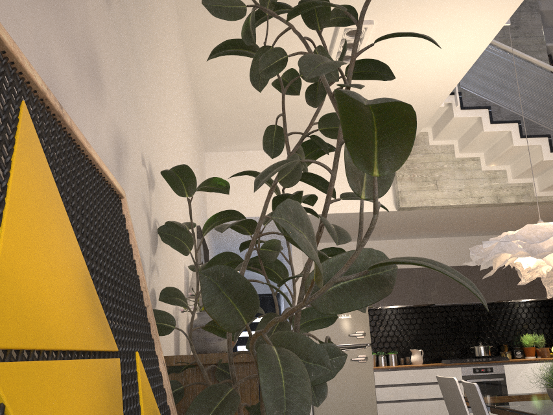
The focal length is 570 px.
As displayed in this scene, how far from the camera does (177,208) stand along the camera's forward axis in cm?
350

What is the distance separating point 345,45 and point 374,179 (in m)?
1.12

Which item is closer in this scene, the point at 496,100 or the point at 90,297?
the point at 90,297

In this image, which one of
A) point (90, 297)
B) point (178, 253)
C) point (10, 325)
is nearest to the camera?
point (10, 325)

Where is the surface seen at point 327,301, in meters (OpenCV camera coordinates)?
(0.10, 0.18, 1.12)

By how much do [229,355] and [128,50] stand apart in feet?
3.73

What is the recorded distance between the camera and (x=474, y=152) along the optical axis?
684 cm

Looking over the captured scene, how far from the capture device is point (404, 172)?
22.3 feet

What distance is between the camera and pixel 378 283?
1146 millimetres

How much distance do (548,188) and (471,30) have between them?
112 inches

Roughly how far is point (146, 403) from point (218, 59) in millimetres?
4040

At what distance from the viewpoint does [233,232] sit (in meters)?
7.54

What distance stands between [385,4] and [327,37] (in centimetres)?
55

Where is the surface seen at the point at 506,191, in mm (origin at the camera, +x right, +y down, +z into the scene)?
(2697, -184, 6798)

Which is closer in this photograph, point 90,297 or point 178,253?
point 90,297

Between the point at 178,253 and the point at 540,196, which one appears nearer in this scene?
the point at 178,253

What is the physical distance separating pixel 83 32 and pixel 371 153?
86 centimetres

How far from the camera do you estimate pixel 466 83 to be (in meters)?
6.12

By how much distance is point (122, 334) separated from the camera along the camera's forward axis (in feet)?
3.46

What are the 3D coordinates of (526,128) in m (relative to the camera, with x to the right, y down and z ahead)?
(3.01, -0.95, 7.01)

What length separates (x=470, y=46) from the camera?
4.83 meters

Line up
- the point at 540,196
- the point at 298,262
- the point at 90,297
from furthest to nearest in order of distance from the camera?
the point at 298,262 → the point at 540,196 → the point at 90,297

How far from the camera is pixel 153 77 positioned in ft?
8.80
